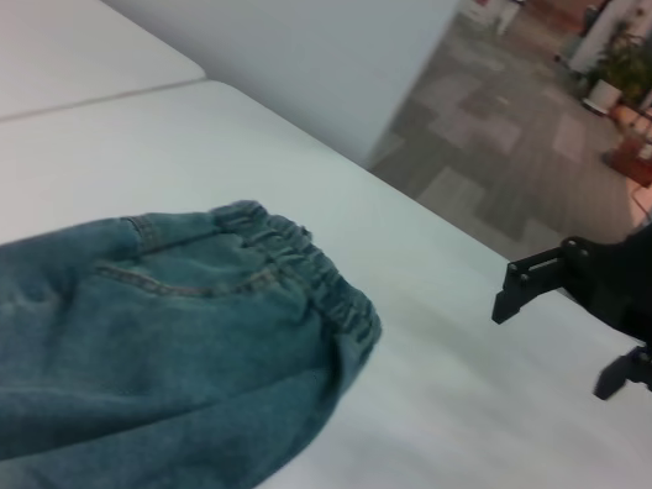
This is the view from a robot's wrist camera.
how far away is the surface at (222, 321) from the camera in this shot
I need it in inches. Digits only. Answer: 17.1
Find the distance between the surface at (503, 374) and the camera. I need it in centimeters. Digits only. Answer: 57.2
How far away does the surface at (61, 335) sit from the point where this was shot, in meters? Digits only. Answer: 0.376
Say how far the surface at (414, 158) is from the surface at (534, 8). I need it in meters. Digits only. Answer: 3.627
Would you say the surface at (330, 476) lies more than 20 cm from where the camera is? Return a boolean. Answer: True
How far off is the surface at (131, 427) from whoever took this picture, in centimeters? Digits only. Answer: 34.2
